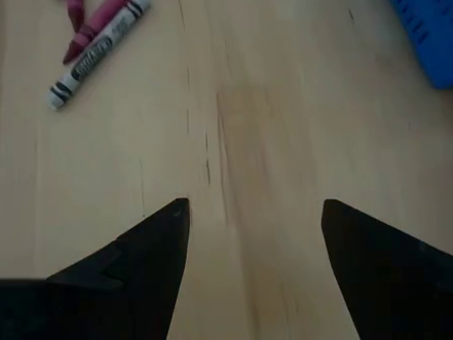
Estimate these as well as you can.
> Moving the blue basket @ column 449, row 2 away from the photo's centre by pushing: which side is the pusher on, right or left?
left
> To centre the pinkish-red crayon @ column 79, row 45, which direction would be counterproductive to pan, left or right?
right
